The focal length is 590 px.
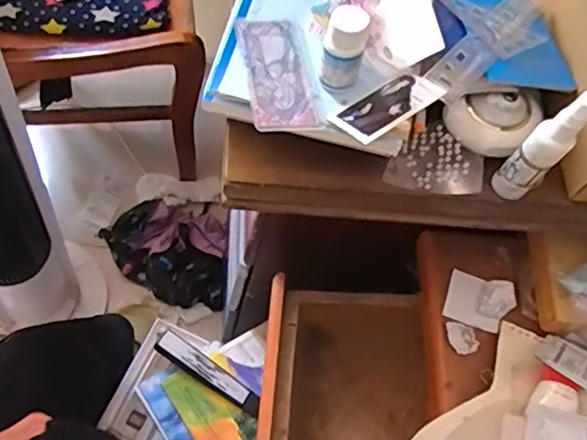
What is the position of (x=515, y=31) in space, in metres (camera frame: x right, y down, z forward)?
(0.201, -0.172, 0.605)

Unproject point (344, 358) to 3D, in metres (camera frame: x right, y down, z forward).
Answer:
(0.068, 0.192, 0.814)

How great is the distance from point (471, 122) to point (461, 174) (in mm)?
51

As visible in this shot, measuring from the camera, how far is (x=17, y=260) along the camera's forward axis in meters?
0.940

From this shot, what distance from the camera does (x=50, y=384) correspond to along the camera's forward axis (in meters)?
0.691

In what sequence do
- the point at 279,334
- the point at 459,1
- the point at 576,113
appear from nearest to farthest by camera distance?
the point at 576,113, the point at 459,1, the point at 279,334

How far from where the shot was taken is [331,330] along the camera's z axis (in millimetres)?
822

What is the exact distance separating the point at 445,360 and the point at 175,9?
0.821 m

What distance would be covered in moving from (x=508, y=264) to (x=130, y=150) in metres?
1.174

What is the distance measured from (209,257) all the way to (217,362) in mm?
392

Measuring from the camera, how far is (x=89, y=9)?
1.070 meters

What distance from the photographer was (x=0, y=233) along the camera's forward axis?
0.885m

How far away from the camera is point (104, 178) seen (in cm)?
136.1

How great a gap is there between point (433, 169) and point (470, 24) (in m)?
0.139

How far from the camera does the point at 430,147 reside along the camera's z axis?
580mm

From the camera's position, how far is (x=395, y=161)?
579 millimetres

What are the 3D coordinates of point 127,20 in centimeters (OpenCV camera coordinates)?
(-30.7, -36.2, 107.5)

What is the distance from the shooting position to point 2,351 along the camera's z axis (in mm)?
650

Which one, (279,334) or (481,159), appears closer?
(481,159)

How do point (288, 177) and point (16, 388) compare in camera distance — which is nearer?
point (288, 177)

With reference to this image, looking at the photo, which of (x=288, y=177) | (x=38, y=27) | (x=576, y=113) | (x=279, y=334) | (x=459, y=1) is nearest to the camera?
(x=576, y=113)

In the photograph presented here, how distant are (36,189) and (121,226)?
40.8 cm

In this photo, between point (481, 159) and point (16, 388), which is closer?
point (481, 159)
